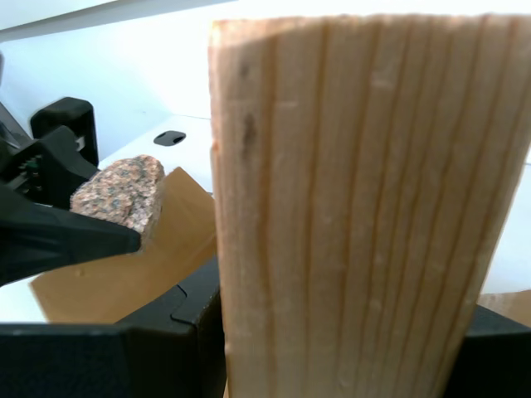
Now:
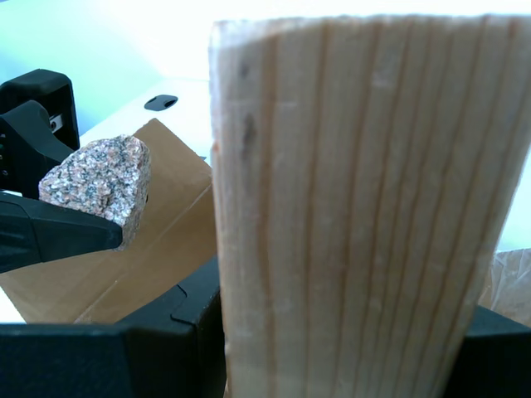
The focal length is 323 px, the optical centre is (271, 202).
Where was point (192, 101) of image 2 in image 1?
[199, 137]
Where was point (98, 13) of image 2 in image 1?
[115, 57]
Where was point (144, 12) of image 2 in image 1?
[158, 57]
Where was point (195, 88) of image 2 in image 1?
[202, 125]
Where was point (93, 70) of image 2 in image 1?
[106, 107]
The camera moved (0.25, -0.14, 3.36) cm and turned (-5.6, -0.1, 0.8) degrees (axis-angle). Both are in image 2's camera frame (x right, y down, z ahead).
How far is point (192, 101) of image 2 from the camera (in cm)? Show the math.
Same point in image 1: (199, 137)
Lens distortion: small
Without the rotation = (199, 137) rotated by (5.6, 0.1, -0.8) degrees = (197, 104)
Shift in x = 197 - 192 = 5 px, too small to triangulate
Estimated depth ~ 72.1 cm
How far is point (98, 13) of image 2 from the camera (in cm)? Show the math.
Same point in image 1: (115, 57)
Lens distortion: small
Without the rotation = (115, 57) rotated by (5.6, 0.1, -0.8) degrees = (105, 20)
Shift in x = 105 - 98 = 7 px, too small to triangulate
Estimated depth ~ 79.6 cm
